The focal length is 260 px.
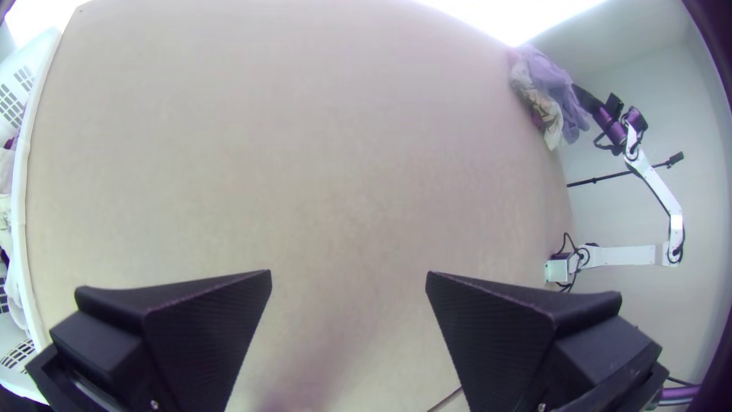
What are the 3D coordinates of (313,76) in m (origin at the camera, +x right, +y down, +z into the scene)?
(-0.043, -0.170, 0.300)

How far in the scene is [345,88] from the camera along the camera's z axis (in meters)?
0.318

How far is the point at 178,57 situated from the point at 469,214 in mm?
464

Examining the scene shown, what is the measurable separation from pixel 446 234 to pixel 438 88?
0.818ft

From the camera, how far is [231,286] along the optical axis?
75 millimetres

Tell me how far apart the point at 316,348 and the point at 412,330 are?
130 mm

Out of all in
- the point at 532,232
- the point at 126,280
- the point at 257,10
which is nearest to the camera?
the point at 126,280

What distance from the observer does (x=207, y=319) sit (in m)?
0.061

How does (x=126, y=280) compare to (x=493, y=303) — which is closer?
(x=493, y=303)

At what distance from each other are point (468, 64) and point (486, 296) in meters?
0.570

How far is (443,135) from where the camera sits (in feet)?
1.253

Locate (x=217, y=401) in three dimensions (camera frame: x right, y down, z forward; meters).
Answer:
(-0.042, 0.061, 0.060)

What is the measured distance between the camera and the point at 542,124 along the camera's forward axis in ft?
1.817

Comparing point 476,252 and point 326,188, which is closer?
point 326,188

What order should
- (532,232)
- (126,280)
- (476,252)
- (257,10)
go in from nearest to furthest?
(126,280), (257,10), (476,252), (532,232)

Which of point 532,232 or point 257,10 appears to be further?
point 532,232

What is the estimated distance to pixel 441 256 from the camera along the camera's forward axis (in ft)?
1.134

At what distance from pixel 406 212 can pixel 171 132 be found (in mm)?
293

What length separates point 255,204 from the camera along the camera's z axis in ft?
0.830

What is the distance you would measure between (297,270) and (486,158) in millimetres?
381

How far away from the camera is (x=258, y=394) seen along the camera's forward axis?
22.1 cm

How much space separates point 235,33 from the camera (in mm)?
262

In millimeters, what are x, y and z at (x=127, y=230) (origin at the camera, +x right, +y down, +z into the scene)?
(-217, 19, 192)
